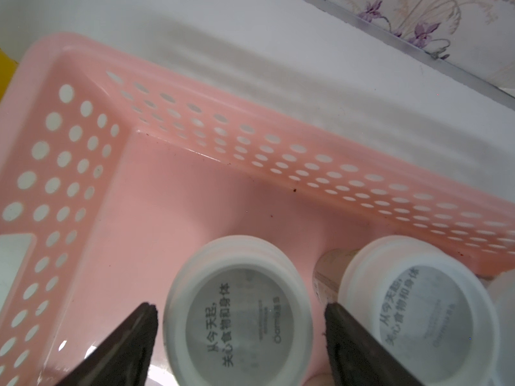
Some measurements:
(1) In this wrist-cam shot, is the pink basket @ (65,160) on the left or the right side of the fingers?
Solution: left
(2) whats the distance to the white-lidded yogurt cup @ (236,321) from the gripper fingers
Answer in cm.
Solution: 0.5
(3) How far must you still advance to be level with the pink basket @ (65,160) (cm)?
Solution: 5.8
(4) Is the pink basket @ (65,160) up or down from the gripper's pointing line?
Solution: up
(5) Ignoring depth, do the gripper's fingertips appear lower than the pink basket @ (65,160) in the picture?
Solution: yes
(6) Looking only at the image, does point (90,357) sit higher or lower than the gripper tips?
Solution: lower
